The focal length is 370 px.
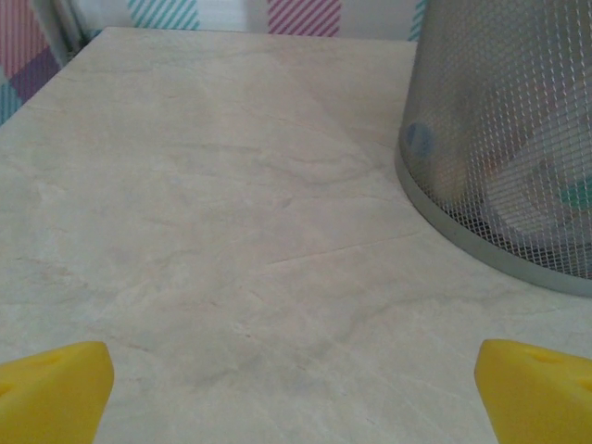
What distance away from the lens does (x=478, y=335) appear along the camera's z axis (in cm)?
19.4

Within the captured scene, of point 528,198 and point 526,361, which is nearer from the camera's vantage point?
point 526,361

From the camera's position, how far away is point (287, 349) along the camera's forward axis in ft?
0.61

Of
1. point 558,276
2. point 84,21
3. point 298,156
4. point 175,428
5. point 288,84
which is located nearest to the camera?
point 175,428

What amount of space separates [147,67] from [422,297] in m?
0.36

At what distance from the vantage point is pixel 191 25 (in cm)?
46.1

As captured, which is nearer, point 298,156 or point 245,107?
point 298,156

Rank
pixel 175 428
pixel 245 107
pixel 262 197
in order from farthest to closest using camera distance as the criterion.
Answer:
pixel 245 107 > pixel 262 197 > pixel 175 428

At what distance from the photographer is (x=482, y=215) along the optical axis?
0.684 ft

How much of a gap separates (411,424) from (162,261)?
0.16 metres

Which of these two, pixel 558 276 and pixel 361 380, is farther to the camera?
pixel 558 276

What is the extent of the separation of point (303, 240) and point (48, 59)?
0.43 metres

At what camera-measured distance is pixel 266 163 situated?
0.932ft

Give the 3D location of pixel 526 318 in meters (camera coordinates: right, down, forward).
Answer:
(0.128, 0.054, 0.202)

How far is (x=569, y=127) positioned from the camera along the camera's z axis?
0.15 m

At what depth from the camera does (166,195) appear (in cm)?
25.9

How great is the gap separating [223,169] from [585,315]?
0.813ft

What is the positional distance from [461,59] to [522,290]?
135 mm

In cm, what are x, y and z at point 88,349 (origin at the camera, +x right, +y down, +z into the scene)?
(-4.8, 3.0, 8.3)

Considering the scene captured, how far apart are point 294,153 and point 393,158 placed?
0.08 metres

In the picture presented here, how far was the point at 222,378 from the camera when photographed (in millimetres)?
176

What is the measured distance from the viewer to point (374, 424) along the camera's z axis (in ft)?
0.54

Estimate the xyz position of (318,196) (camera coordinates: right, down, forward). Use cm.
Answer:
(1.6, -1.8, 26.1)
